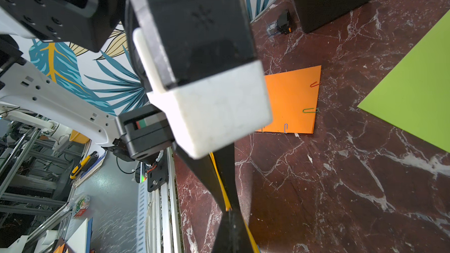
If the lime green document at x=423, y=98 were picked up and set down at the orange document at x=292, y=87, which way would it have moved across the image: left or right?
left
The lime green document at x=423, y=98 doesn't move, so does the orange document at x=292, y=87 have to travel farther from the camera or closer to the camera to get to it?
closer
